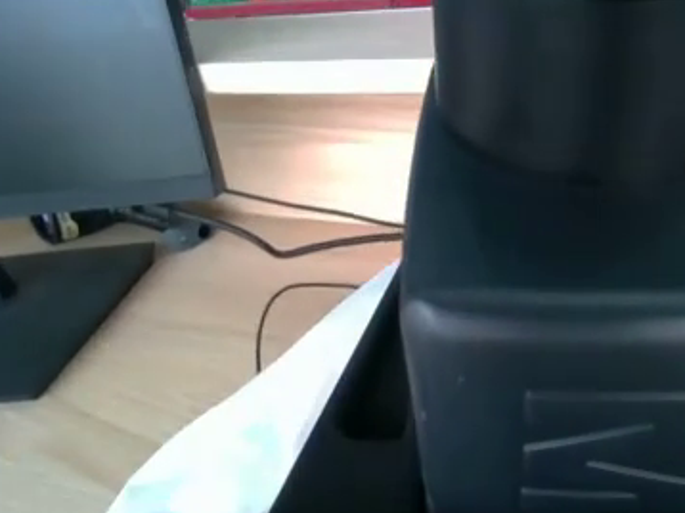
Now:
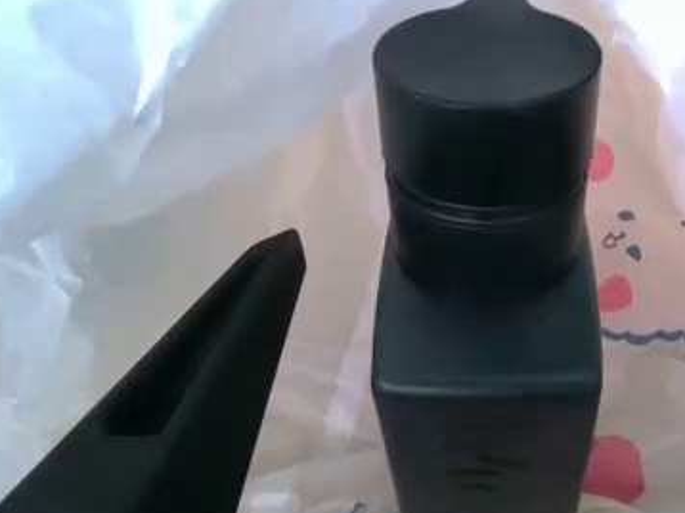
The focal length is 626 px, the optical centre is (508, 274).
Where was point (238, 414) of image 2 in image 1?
on the gripper
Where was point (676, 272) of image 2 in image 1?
hidden
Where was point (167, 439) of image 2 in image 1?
on the gripper
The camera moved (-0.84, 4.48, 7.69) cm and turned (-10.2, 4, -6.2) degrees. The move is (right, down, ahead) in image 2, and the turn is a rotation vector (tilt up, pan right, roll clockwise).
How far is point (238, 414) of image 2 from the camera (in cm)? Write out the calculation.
Match in image 1: it moves with the camera, so can't triangulate
Estimated depth ≈ 8.9 cm
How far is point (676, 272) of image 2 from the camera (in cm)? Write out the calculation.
Match in image 1: hidden, so can't triangulate
Estimated depth ≈ 21.9 cm
